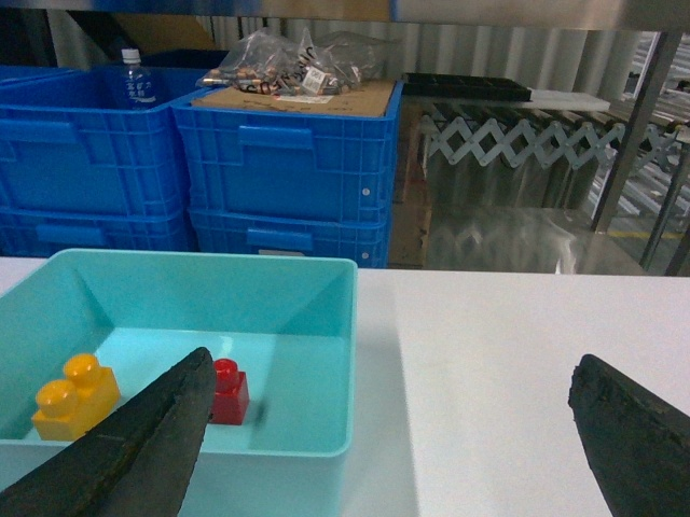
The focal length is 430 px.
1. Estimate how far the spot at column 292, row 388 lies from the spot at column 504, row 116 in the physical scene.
about 139.8 cm
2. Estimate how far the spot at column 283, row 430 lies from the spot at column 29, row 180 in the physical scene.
about 55.9 cm
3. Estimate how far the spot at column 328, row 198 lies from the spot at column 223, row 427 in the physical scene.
about 37.2 cm
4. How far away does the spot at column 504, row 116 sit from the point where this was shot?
about 150.8 cm
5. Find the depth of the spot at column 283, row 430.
about 38.1 cm
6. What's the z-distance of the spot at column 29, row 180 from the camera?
about 63.8 cm
